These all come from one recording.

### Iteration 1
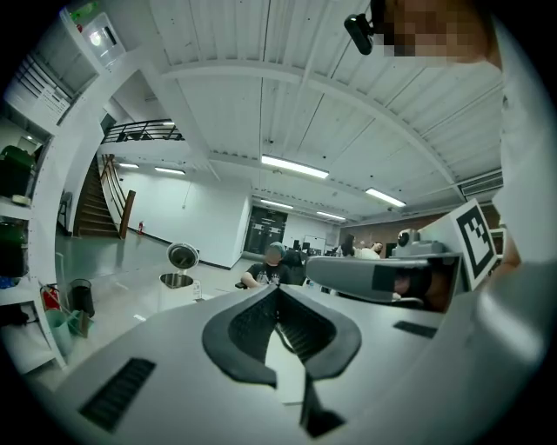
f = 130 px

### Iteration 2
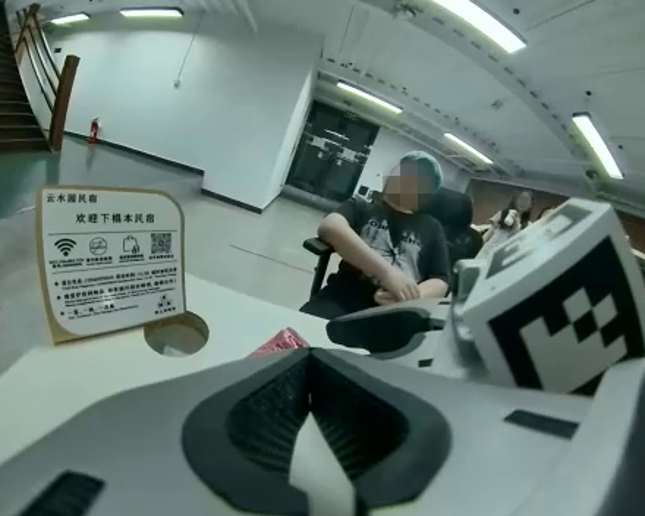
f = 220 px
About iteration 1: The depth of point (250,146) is 2.4 meters.
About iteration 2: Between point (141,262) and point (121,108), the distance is 4.6 meters.
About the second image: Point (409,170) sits 0.8 meters from the camera.
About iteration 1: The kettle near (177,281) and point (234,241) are 3.5 meters apart.
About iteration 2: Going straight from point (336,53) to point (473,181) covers 4.5 meters.
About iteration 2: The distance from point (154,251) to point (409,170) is 0.9 meters.
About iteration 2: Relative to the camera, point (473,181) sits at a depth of 4.9 meters.
